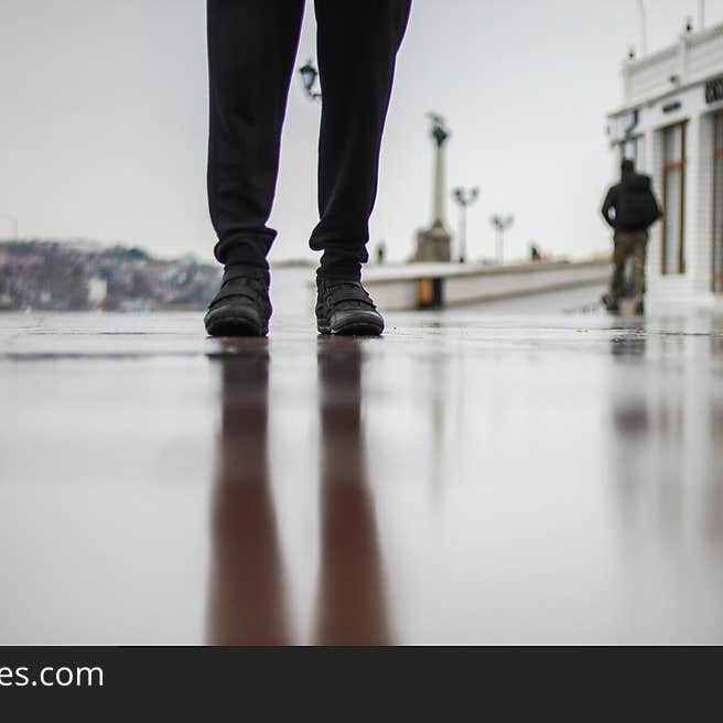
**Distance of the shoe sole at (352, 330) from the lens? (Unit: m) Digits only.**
2.383

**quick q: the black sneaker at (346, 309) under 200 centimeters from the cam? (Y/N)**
N

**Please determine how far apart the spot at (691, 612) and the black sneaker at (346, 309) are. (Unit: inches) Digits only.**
64.7

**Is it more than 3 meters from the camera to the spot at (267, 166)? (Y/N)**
N

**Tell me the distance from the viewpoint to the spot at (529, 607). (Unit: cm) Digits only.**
78.5

